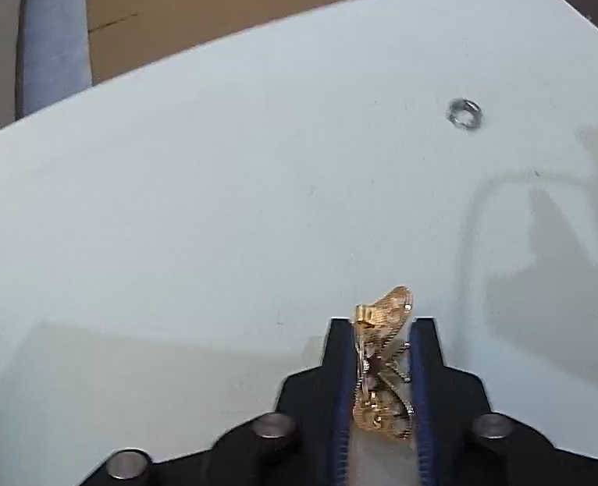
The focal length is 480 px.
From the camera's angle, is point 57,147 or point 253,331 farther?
point 57,147

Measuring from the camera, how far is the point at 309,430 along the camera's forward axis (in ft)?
0.27

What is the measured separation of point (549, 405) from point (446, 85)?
0.13 meters

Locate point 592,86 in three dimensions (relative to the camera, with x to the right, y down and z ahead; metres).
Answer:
(0.133, -0.071, 0.181)

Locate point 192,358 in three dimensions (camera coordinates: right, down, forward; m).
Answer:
(-0.032, 0.034, 0.137)

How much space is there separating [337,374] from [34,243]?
0.401 ft

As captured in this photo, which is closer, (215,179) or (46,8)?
(215,179)

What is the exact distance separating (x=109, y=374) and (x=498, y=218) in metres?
0.14

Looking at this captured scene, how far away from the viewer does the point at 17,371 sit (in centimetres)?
13.5

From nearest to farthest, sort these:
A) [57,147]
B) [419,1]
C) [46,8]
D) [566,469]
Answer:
[566,469]
[57,147]
[419,1]
[46,8]

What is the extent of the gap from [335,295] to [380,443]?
4.6cm

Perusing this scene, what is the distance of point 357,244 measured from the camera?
152 millimetres

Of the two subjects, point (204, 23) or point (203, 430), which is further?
point (204, 23)

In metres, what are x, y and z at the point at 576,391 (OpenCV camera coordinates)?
(0.083, 0.048, 0.124)

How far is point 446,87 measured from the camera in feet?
0.60

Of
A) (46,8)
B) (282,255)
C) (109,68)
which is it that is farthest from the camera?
(46,8)

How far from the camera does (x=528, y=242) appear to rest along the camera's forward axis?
5.88 inches

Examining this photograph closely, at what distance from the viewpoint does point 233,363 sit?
0.14 meters

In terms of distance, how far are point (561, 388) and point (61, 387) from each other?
0.503ft

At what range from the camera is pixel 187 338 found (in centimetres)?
14.0

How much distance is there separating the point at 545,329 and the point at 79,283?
151mm

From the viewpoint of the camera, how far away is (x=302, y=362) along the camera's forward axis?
0.14m

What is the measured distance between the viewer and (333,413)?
8.7 centimetres
